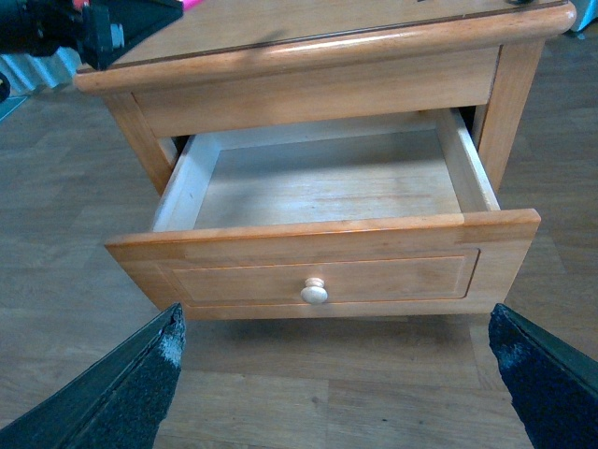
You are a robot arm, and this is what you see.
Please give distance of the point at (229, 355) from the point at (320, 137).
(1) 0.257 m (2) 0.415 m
2
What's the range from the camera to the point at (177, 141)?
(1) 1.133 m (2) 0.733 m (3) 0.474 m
3
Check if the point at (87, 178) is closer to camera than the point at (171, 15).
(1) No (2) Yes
1
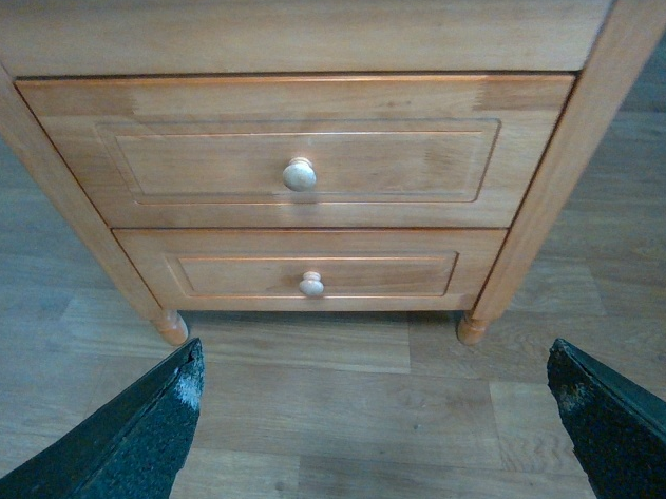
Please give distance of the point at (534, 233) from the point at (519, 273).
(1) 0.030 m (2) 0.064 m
2
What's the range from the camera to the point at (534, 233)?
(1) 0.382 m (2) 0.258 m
1
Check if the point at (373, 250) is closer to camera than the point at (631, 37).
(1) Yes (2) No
2
